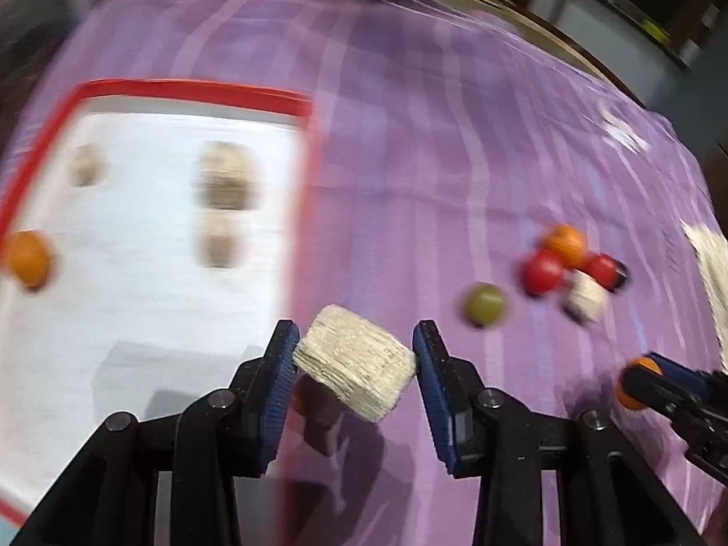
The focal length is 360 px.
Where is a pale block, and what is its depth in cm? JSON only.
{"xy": [356, 369], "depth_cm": 10.1}
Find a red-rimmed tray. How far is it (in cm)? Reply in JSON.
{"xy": [125, 90], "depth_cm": 22.1}
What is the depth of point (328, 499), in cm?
14.1
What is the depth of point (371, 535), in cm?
13.4
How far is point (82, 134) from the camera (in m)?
0.216
